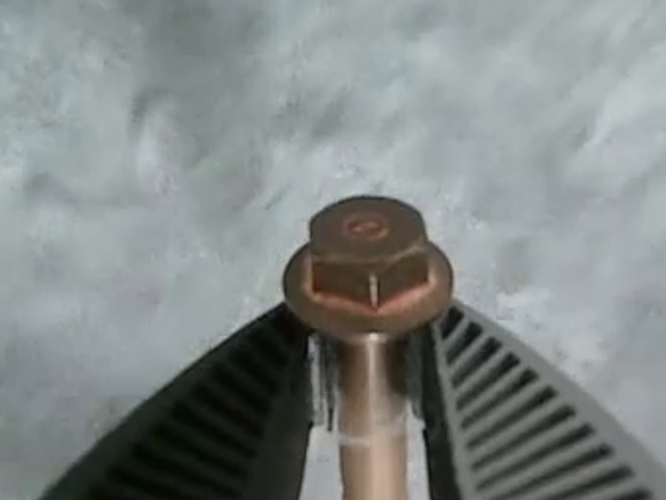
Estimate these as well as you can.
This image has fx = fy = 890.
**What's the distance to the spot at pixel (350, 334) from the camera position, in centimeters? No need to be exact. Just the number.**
11

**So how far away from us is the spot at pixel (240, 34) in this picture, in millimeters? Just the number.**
199

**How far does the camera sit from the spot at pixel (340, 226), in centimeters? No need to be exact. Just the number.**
12

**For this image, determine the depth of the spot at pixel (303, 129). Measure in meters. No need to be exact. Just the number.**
0.20

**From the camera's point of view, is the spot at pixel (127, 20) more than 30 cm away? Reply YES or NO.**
NO

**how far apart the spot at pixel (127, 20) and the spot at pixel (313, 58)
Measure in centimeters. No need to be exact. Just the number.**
4

